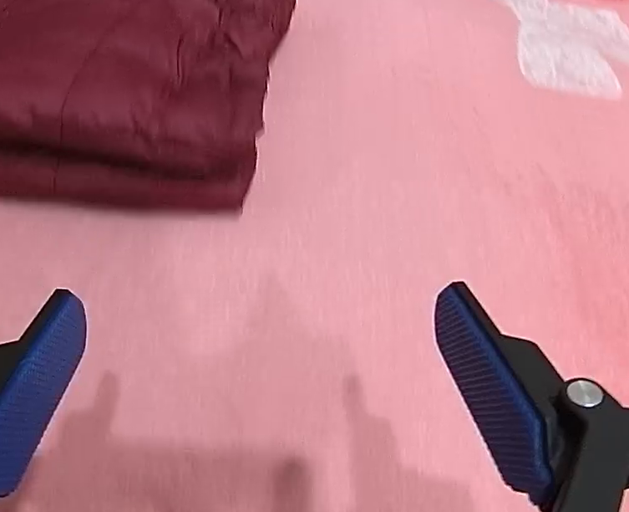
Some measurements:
Quick one: the surface at x=224, y=458 or the surface at x=500, y=390, which is farther out from the camera? Return JSON.
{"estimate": "surface at x=224, y=458"}

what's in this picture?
A gripper with two blue-padded fingers is over a pink cloth surface with a folded maroon fabric item at the top left and a white patterned shape at the top right.

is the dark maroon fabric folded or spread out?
folded

Length of the straight line joining the surface at x=425, y=419 and the pink blanket at x=550, y=192? In m, please. Return JSON.
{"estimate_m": 0.171}

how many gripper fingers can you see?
two

From the camera, how far is the pink blanket at x=550, y=192? In m, please. Return JSON.
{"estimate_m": 0.288}

